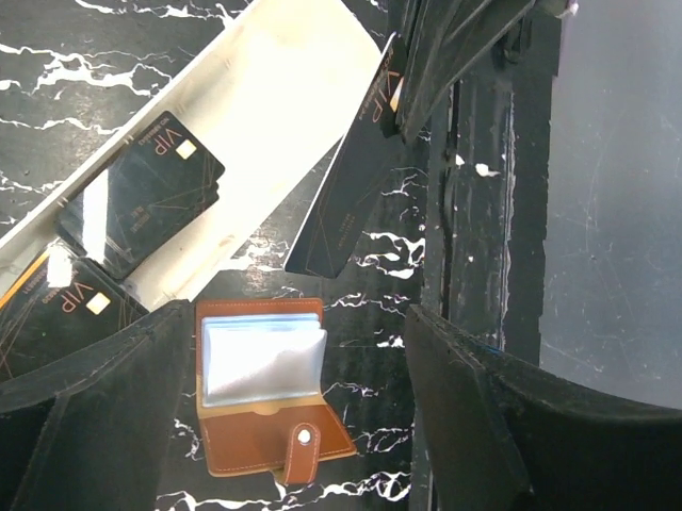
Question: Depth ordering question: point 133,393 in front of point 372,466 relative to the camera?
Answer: Yes

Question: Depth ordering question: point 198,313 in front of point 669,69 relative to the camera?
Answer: Yes

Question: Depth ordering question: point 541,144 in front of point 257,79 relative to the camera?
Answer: No

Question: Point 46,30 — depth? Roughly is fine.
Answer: Roughly 0.31 meters.

